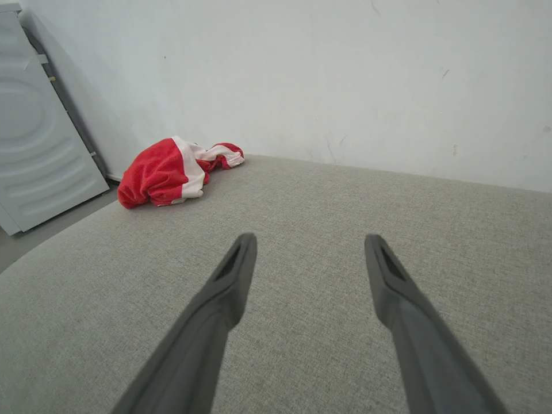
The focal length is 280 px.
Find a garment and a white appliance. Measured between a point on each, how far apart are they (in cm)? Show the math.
Garment: at (169, 171), depth ≈ 41.9 cm
White appliance: at (3, 127), depth ≈ 121.6 cm
Difference in the image plane ≈ 125.7 cm
Depth difference = 121.6 - 41.9 = 79.7 cm
Total distance = √(difference in the image plane² + depth difference²) = √(125.7² + 79.7²) = 148.8 cm
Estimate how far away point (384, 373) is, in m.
0.18
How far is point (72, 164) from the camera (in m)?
1.47
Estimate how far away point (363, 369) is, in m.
0.18
